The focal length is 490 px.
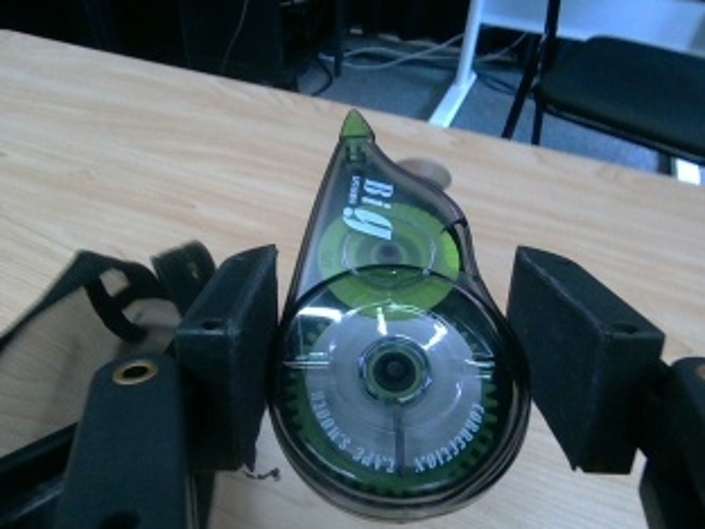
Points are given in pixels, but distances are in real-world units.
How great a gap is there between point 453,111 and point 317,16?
550 millimetres

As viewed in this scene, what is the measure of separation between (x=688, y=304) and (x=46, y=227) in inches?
16.56

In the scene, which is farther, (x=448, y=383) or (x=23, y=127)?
(x=23, y=127)

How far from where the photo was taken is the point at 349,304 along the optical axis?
0.270 feet

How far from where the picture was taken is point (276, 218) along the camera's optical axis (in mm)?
348

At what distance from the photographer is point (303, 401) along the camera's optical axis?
77 millimetres

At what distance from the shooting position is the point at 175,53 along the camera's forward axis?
4.982 feet

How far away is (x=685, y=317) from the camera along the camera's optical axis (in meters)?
0.29

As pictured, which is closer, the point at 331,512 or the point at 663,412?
the point at 663,412

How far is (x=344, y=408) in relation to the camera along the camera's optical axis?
0.248 feet

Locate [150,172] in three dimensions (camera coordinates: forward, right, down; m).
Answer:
(0.382, -0.159, -0.072)

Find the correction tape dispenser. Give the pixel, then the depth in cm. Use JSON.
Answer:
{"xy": [387, 333], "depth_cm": 7.9}

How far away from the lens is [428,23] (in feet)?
6.33

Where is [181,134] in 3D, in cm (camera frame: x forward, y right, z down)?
(42.3, -14.8, -11.3)

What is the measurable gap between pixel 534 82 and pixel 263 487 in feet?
3.12

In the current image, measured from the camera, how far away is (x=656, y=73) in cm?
94.2

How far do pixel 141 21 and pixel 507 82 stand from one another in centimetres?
125.8

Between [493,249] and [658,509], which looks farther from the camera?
[493,249]
